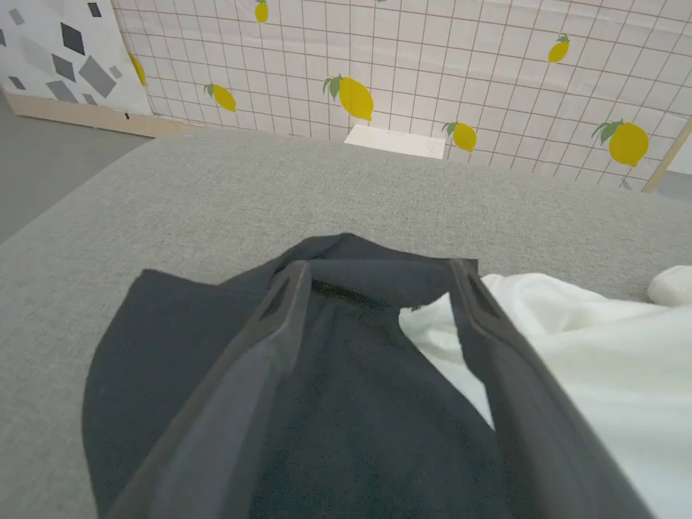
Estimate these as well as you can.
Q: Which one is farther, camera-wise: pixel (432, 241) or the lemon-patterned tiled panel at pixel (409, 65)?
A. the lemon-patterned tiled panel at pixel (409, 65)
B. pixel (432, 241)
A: A
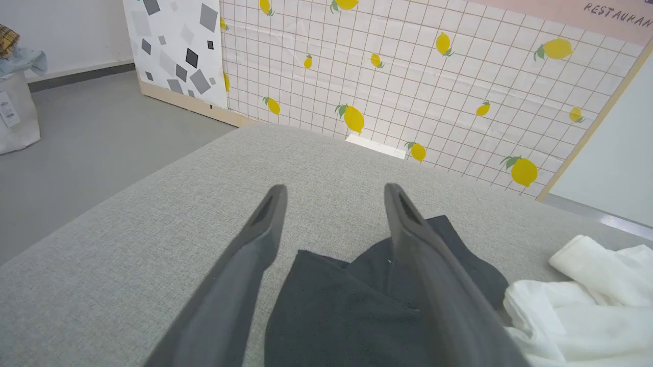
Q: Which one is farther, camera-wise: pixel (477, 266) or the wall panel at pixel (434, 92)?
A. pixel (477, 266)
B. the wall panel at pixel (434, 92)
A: B
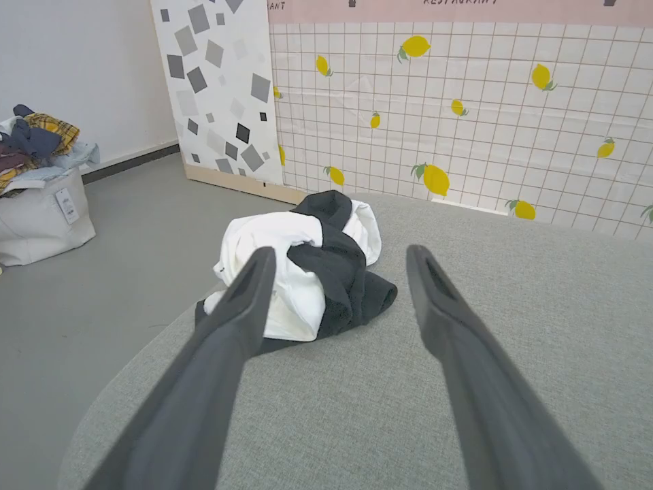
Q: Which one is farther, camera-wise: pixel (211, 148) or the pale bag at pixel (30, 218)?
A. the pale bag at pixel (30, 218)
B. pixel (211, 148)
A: B
